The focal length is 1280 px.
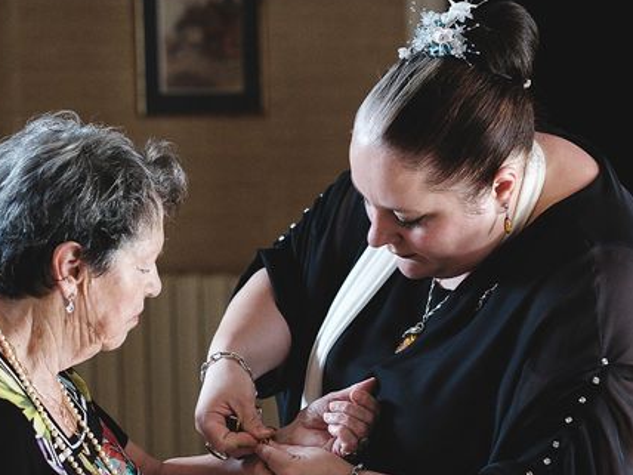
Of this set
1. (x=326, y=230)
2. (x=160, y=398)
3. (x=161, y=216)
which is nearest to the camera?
(x=161, y=216)

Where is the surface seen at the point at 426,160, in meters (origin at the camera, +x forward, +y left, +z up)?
(1.73, -0.15, 0.10)

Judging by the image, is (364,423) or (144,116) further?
(144,116)

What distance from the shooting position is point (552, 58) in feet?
13.7

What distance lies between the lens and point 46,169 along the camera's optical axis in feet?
5.20

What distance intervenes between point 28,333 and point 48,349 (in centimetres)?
4

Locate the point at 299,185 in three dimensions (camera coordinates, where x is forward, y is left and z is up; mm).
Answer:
(4110, 55, 166)

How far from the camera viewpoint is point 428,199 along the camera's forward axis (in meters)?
1.75

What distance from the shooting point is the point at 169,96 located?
410 centimetres

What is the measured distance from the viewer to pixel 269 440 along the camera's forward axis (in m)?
2.02

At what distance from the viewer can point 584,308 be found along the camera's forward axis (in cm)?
172

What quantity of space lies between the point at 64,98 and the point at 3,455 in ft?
9.17

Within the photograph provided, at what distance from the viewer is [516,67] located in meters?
1.78

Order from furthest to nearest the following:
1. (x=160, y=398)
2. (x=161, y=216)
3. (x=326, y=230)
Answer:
1. (x=160, y=398)
2. (x=326, y=230)
3. (x=161, y=216)

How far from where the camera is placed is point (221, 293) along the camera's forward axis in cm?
397

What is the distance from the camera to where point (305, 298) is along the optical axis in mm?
2271

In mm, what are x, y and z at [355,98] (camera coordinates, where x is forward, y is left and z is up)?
(4067, -124, 440)

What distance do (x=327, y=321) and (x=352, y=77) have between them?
2.01 m

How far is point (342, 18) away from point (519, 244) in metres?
2.31

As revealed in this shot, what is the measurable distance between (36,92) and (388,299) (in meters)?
2.36

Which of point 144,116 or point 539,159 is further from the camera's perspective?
point 144,116

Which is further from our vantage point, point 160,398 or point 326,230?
point 160,398

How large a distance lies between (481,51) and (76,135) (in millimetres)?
563
